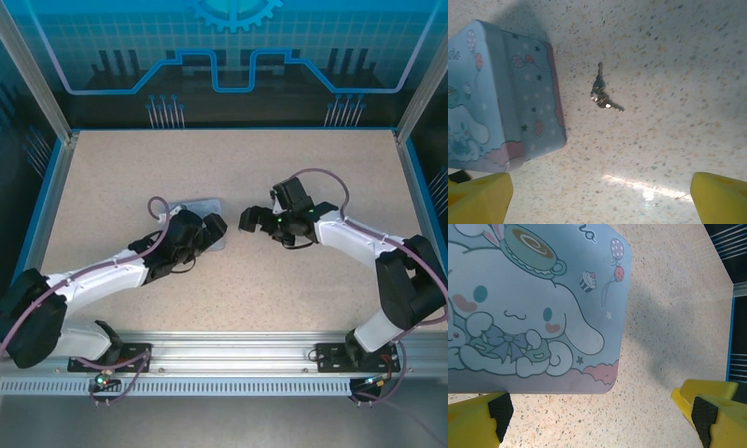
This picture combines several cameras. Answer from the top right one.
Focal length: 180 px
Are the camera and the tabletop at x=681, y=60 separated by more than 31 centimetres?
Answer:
No.
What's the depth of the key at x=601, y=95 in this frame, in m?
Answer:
0.179
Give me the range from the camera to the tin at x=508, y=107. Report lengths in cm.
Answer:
15.0
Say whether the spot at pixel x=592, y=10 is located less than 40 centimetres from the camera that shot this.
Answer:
Yes.
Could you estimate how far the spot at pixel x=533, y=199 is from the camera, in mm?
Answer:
256
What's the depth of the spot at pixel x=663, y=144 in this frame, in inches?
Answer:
6.0
